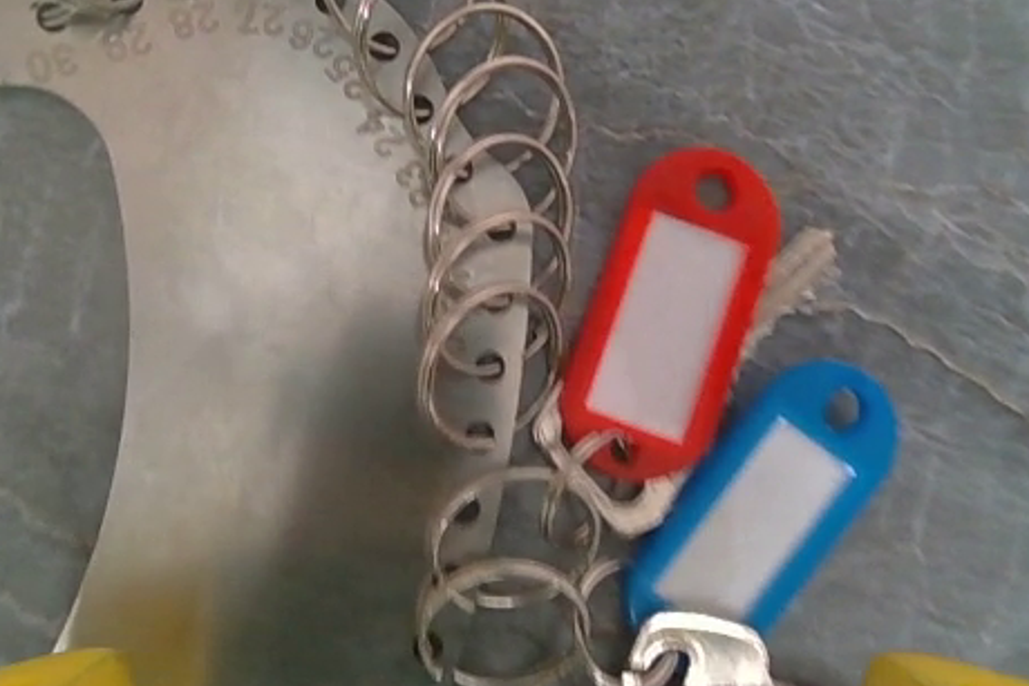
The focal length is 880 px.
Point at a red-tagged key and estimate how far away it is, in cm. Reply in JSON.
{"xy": [696, 244], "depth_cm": 12.5}
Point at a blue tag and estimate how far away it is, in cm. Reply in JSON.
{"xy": [799, 465], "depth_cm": 12.2}
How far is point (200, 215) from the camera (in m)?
0.119
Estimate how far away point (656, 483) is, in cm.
12.3
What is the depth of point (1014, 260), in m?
0.134
